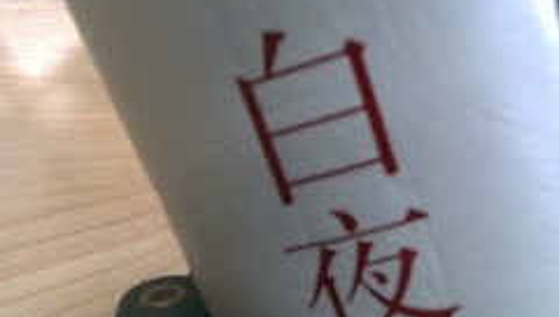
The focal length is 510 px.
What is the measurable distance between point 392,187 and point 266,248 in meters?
0.016

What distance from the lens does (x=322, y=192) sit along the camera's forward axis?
0.175ft

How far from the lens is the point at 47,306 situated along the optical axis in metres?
0.176

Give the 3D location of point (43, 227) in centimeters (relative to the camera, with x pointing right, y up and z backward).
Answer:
(-8.4, -2.5, -19.9)

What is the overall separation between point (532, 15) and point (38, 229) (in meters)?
0.191

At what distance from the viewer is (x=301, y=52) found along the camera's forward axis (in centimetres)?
5.0

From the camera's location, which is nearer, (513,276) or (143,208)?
(513,276)

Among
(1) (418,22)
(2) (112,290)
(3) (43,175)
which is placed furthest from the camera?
(3) (43,175)

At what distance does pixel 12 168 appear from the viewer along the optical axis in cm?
21.4

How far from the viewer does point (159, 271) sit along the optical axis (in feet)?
0.678

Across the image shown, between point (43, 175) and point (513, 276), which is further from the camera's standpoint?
point (43, 175)

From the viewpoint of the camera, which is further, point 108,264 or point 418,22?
point 108,264

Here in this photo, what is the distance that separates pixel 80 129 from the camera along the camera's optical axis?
9.80 inches

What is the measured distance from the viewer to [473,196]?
4.9cm

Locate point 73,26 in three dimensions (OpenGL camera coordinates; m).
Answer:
(-0.114, 0.074, -0.311)

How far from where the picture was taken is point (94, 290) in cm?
18.9

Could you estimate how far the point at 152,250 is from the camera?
21.3 centimetres

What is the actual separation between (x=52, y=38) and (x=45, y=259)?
5.84 inches

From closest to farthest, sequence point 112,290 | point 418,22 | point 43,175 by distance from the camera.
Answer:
1. point 418,22
2. point 112,290
3. point 43,175

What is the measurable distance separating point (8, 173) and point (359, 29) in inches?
7.77

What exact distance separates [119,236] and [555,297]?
186 millimetres

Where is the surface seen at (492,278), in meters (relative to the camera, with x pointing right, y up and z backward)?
(0.023, -0.013, -0.051)
